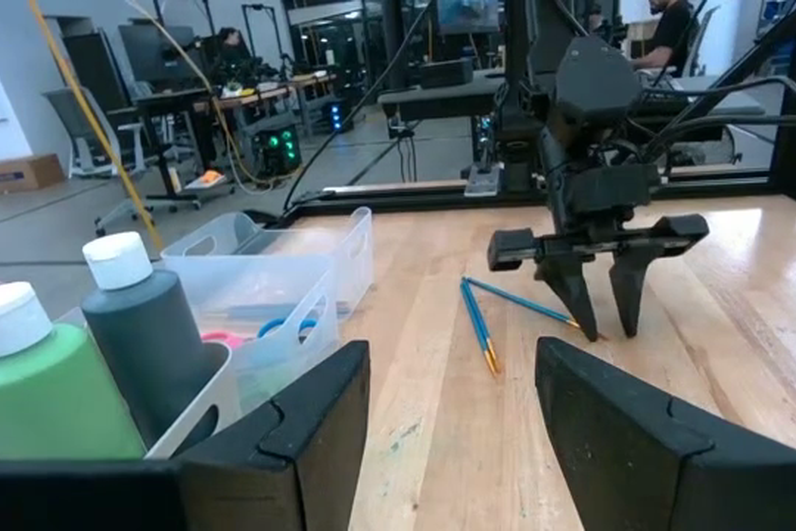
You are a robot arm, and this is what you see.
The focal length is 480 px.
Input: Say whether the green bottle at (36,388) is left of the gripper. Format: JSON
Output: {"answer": true}
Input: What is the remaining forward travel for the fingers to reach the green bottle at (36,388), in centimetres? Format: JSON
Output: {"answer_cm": 6.7}
